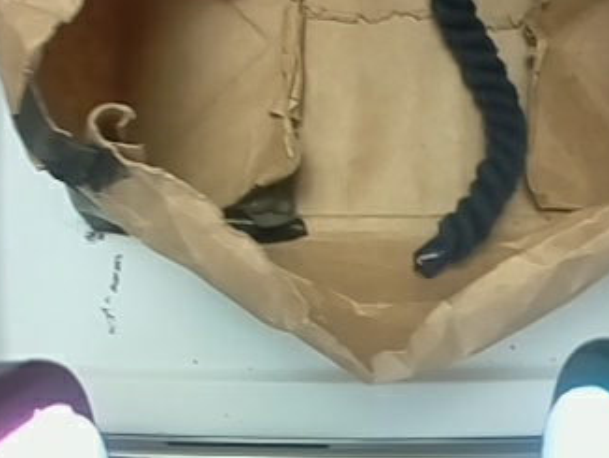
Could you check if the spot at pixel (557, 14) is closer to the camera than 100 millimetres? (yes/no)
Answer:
No.
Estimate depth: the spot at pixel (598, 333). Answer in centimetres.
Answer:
26.9 centimetres.
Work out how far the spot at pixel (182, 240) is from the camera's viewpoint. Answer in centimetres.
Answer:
15.6 centimetres.
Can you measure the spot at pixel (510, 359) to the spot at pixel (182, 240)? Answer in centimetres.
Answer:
17.6 centimetres.
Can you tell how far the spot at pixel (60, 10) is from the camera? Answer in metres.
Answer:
0.164 metres.
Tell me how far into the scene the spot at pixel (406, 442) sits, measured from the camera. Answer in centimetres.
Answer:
27.4 centimetres.
